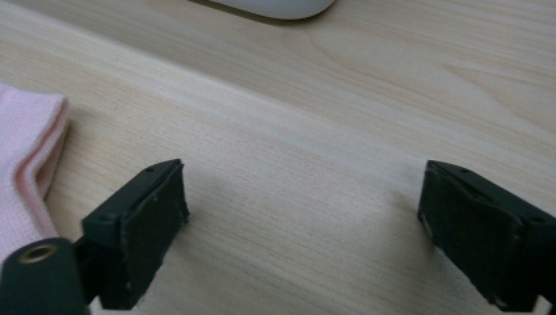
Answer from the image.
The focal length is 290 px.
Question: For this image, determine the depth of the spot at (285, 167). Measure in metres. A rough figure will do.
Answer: 0.11 m

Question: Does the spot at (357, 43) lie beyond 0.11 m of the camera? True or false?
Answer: true

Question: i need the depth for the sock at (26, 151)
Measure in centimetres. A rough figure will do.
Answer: 11 cm

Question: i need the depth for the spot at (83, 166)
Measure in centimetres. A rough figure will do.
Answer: 11 cm

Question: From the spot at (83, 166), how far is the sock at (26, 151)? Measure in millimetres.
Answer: 20 mm

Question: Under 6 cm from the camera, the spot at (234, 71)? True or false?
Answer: false

